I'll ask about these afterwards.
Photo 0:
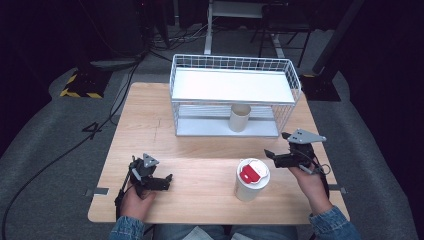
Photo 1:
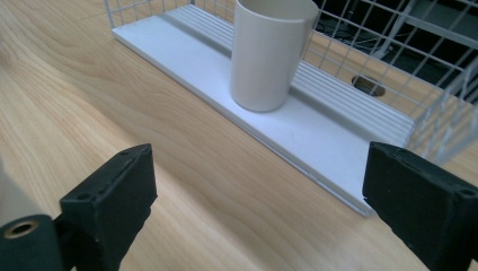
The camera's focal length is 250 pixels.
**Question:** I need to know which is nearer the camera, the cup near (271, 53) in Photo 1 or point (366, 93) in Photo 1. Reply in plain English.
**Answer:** The cup near (271, 53) in Photo 1 is in front.

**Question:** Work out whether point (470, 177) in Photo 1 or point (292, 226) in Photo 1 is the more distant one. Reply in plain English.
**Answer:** It's point (470, 177) in Photo 1.

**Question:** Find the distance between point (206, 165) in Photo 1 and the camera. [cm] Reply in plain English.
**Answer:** I'd say 23.5 cm.

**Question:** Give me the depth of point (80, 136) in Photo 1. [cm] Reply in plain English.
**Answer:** Its depth is about 24.1 cm.

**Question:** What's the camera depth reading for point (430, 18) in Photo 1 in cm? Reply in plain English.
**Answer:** I'd say 138.5 cm.

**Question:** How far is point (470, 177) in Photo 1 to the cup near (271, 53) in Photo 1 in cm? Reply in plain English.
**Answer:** Best guess: 25.9 cm.

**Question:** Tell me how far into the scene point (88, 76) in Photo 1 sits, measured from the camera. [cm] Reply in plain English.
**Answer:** Close to 30.0 cm.

